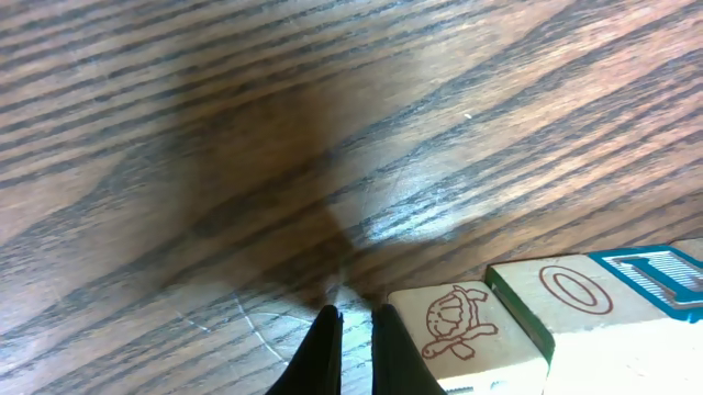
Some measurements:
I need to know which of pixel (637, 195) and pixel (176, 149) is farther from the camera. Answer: pixel (637, 195)
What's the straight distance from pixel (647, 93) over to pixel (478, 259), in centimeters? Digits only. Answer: 6.0
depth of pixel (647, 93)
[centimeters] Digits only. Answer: 9.0
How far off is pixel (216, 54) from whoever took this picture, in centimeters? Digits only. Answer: 7.1
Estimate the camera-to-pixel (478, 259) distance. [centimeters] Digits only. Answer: 10.2
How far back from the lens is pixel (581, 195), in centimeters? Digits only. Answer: 9.9
